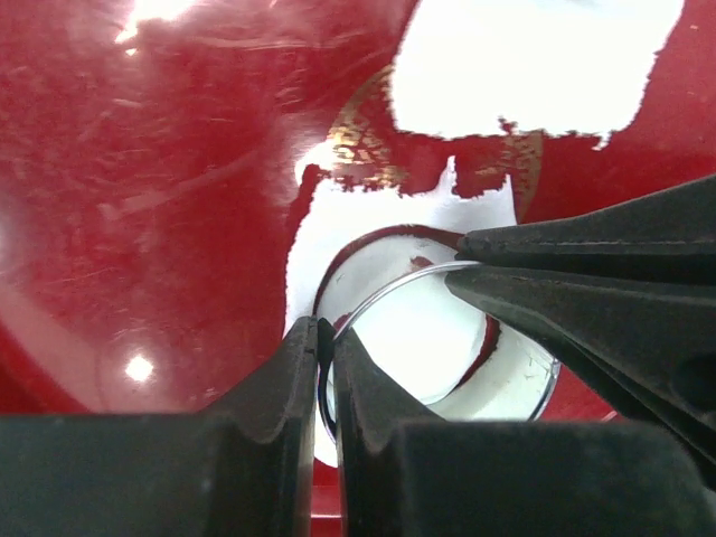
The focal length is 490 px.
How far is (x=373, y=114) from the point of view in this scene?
0.446 ft

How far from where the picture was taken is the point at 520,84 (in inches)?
5.60

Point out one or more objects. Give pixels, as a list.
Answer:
- thin metal ring cutter (526, 386)

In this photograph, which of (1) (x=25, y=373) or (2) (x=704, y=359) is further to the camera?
(1) (x=25, y=373)

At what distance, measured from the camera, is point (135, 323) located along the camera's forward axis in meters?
0.141

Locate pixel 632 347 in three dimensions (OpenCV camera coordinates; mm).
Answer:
(43, 12, 77)

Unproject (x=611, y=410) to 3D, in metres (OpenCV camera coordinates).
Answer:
(0.102, 0.057, 0.199)

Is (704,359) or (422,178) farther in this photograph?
(422,178)

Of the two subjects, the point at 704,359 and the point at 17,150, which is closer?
the point at 704,359

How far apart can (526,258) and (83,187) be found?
11.2 centimetres

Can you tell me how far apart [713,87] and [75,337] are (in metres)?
0.215

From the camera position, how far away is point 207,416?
0.112ft

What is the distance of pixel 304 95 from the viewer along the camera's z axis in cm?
12.9

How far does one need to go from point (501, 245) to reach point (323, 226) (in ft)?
0.175

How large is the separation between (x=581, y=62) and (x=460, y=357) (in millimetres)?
95

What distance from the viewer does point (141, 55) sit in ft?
0.379

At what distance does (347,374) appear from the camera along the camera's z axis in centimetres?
9.9

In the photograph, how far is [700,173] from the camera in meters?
0.173
